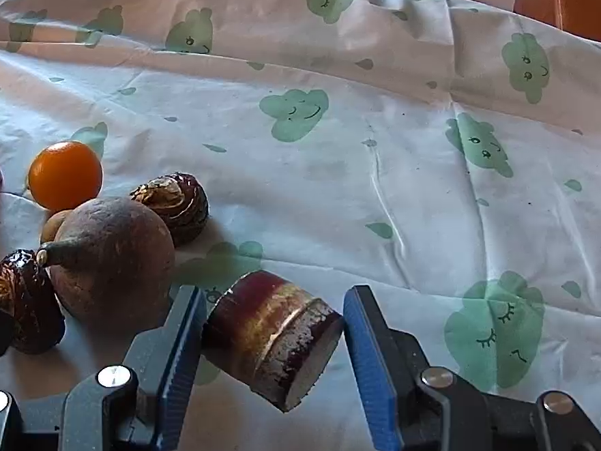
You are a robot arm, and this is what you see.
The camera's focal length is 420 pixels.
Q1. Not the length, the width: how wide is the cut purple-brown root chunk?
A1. Roughly 3.5 cm.

